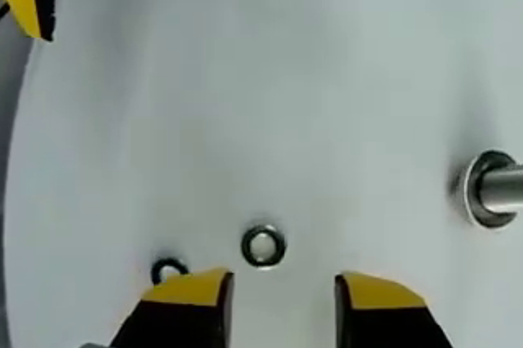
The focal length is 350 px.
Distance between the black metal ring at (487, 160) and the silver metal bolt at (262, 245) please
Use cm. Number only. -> 10.7
